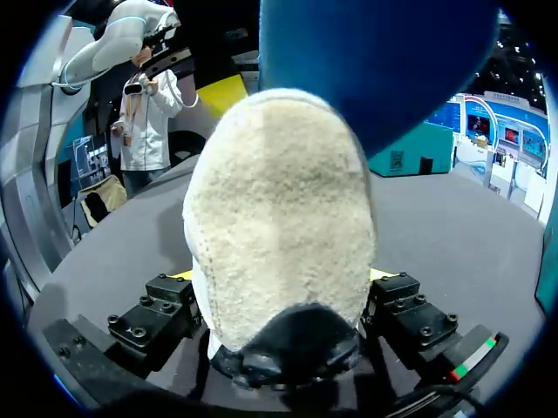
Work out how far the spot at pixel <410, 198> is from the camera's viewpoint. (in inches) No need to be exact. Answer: 10 inches.
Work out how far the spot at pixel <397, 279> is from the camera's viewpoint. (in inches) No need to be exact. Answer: 3 inches.
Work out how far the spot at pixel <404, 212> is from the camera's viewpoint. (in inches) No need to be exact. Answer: 9 inches.
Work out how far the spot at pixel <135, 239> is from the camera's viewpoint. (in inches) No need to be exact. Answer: 8 inches.
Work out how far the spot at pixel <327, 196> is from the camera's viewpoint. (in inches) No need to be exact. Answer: 2 inches.
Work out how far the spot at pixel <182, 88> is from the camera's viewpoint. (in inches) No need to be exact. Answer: 80 inches.
